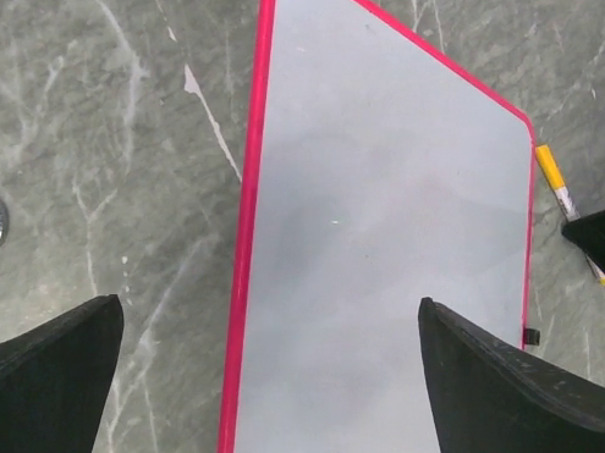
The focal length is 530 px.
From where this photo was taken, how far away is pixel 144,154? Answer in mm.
376 millimeters.

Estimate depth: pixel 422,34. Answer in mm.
447 millimeters.

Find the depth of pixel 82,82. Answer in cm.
36.6 centimeters.

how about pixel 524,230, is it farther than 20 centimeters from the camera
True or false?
True.

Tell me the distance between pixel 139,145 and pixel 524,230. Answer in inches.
11.9 inches.

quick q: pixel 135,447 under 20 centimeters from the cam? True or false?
False.

